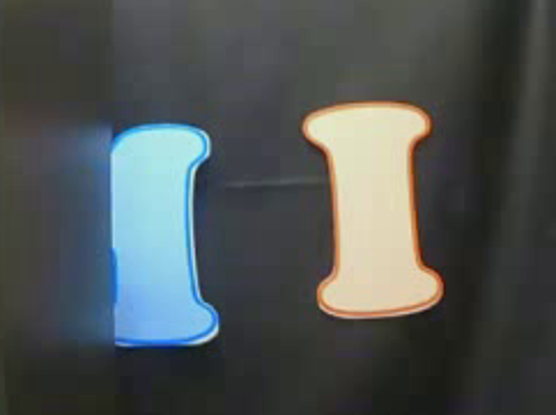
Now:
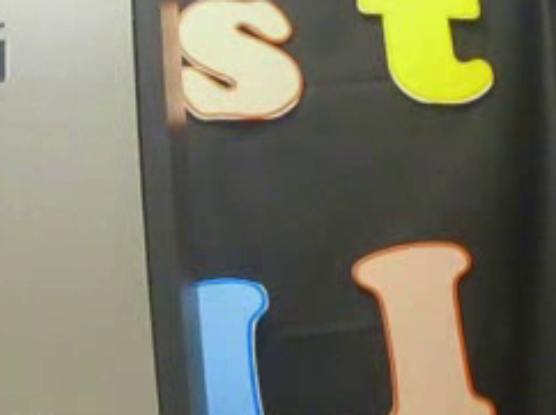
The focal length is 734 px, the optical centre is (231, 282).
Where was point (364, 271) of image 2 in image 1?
[315, 127]
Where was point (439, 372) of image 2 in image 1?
[386, 238]
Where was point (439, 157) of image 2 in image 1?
[408, 20]
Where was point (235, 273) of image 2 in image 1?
[176, 120]
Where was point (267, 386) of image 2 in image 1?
[201, 235]
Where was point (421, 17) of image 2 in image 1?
out of view
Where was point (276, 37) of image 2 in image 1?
out of view
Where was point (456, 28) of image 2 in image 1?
out of view
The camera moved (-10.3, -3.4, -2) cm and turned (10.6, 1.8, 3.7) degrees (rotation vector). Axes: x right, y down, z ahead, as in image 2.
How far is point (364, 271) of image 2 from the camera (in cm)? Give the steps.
Match in image 1: (315, 127)
Lens distortion: too large to triangulate
Depth by eye ≈ 91.4 cm
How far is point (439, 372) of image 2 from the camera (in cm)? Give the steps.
Match in image 1: (386, 238)
Lens distortion: too large to triangulate
Depth by eye ≈ 89.0 cm
